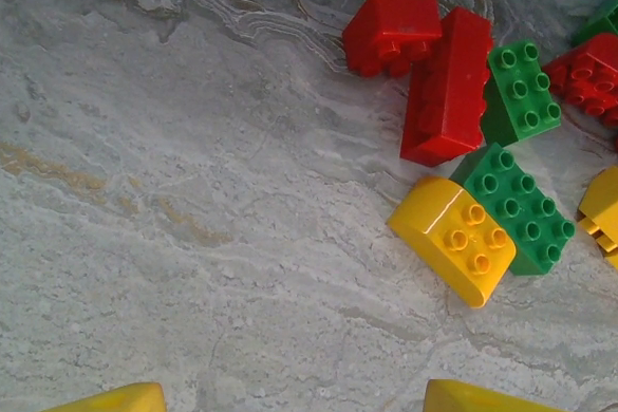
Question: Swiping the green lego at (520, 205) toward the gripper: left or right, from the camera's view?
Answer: Left

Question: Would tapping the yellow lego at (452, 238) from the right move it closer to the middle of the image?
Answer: Yes

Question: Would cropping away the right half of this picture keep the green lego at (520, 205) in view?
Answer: No

